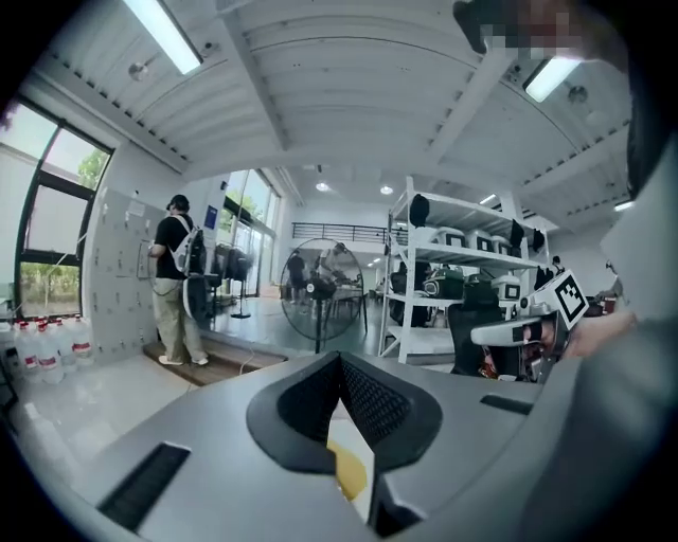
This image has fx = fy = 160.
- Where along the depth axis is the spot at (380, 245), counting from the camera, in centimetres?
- 711.2 centimetres
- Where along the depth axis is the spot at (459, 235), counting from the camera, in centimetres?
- 128.5 centimetres
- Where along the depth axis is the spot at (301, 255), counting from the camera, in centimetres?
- 127.3 centimetres
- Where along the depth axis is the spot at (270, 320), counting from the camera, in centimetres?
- 281.6 centimetres
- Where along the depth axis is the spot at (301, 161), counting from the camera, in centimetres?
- 182.6 centimetres
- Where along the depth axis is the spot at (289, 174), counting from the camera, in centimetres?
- 545.5 centimetres
